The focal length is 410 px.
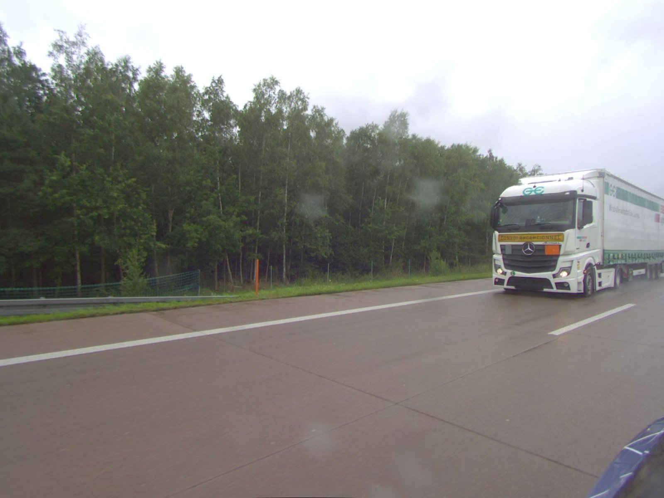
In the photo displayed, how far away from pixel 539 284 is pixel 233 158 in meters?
21.5

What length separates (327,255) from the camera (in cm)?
3114

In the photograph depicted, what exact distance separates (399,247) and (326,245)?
9.54m

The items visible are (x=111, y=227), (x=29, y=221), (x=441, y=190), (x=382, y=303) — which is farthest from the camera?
(x=441, y=190)

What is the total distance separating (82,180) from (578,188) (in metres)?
21.4

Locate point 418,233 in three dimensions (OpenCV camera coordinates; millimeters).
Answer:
(9629, -1657, 46727)

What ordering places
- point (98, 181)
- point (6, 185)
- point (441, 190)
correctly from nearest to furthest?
1. point (6, 185)
2. point (98, 181)
3. point (441, 190)

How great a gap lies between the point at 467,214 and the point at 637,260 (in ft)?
111

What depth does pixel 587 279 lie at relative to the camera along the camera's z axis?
41.5ft

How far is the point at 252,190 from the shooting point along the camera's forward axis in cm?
2967

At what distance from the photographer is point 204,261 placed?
32108 millimetres

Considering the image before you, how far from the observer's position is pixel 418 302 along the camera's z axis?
11078 mm

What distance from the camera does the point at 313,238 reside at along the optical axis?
33680 mm

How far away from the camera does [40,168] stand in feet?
74.0

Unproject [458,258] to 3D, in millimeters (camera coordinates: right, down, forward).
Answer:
(15603, 1169, 52299)

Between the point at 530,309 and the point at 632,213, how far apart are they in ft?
32.3

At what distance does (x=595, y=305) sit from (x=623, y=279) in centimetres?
622

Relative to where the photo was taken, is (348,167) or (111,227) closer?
(111,227)

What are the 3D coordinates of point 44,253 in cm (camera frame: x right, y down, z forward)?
(-1449, 22, 1988)

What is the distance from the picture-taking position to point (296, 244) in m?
34.9

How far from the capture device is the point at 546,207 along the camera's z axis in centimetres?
1464

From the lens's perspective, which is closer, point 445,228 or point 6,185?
point 6,185
